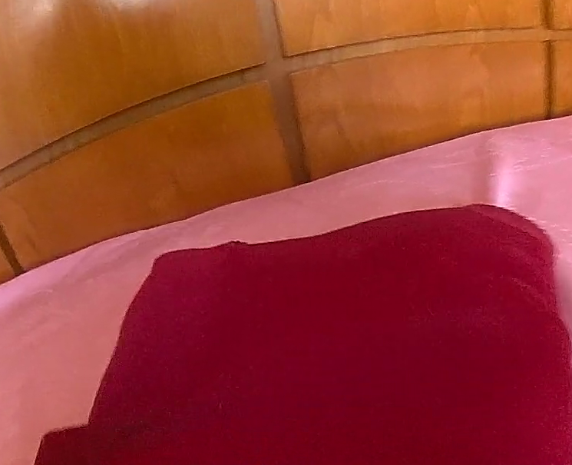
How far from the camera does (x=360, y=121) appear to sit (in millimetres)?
572

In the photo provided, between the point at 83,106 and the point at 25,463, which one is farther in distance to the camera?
the point at 83,106

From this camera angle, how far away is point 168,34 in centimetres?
48.4

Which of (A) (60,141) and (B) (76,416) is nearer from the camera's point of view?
(B) (76,416)

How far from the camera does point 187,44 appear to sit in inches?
19.47

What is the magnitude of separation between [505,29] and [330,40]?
23.6cm

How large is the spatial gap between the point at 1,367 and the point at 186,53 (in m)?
0.367

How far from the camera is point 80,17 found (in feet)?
1.480

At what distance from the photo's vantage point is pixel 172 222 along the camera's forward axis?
57.7cm

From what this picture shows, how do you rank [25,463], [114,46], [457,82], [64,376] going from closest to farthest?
[25,463] → [64,376] → [114,46] → [457,82]

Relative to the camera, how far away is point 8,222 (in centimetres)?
52.6

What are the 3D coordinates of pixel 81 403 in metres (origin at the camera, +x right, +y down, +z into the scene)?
(-0.152, 0.109, 0.300)

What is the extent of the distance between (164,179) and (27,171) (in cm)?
17.6

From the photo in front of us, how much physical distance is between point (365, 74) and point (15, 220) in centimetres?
45.7

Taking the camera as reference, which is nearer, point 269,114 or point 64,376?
point 64,376

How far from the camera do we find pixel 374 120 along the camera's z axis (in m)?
0.574

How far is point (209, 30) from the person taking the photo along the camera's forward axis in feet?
1.614

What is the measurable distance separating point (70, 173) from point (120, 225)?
0.308 feet

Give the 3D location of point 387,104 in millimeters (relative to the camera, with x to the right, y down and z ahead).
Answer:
(118, -163, 568)

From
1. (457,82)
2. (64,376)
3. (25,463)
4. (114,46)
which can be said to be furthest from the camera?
(457,82)

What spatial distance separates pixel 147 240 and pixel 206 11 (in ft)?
0.843

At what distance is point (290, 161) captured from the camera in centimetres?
57.9

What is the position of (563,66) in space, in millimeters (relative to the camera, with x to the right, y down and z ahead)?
(376, -265, 575)
